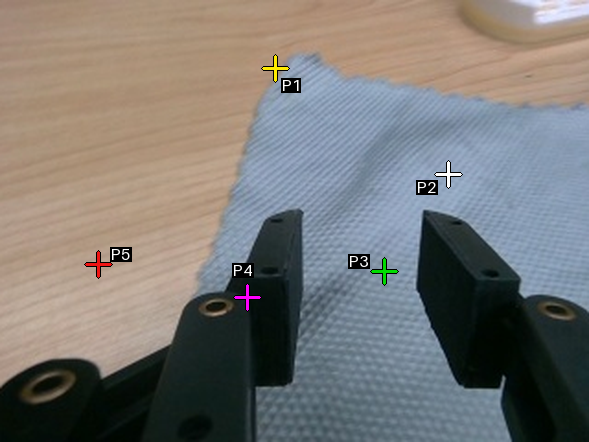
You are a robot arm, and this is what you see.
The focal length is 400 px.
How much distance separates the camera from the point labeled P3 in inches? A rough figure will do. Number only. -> 6
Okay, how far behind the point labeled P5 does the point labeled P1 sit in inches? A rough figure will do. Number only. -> 3
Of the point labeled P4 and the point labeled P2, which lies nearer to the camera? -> point labeled P4
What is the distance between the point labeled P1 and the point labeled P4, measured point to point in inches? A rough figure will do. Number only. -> 7
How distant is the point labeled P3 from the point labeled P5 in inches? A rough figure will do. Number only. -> 4
